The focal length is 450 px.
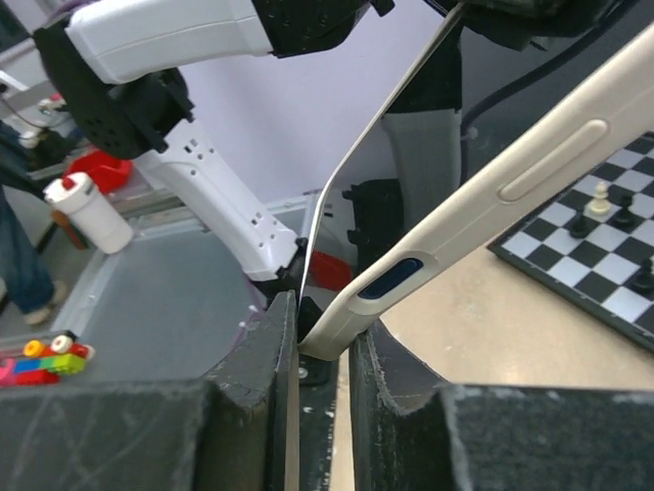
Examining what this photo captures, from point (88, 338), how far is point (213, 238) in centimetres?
28.3

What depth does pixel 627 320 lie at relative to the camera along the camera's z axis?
475mm

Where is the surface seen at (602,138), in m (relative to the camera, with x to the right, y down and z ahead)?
(0.038, -0.015, 0.061)

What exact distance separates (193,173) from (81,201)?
20.54 inches

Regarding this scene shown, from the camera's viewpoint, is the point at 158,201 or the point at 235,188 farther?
the point at 158,201

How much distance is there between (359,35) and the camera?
2.073 ft

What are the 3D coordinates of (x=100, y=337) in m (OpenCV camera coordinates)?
(-0.402, 0.162, 0.786)

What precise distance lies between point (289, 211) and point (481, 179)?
78.4 centimetres

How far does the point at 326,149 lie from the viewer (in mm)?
790

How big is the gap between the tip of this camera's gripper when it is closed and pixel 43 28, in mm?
342

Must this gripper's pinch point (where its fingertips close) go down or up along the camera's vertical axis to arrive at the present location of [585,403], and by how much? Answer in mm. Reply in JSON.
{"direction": "up", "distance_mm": 16}

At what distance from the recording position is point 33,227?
2.755 m

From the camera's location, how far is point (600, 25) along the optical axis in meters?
0.069

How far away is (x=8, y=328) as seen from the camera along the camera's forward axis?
2.369 meters

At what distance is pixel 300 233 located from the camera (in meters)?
0.792

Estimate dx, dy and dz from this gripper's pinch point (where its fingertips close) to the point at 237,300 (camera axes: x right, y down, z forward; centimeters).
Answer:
(-14.6, 6.1, 57.7)

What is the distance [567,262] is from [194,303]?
0.572 m

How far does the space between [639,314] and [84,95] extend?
0.589m

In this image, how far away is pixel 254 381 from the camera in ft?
0.259

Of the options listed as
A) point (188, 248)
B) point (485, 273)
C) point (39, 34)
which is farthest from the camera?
point (188, 248)

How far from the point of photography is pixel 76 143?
5.034 feet

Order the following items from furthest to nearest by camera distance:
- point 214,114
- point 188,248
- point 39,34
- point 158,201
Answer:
point 158,201, point 188,248, point 214,114, point 39,34

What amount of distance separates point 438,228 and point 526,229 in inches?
22.85

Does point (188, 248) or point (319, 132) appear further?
point (188, 248)

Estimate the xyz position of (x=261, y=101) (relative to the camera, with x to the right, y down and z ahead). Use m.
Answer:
(-0.107, -0.234, 0.726)

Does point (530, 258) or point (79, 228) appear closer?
point (530, 258)

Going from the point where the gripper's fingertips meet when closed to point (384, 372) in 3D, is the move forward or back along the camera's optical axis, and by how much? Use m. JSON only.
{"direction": "back", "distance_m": 0.062}
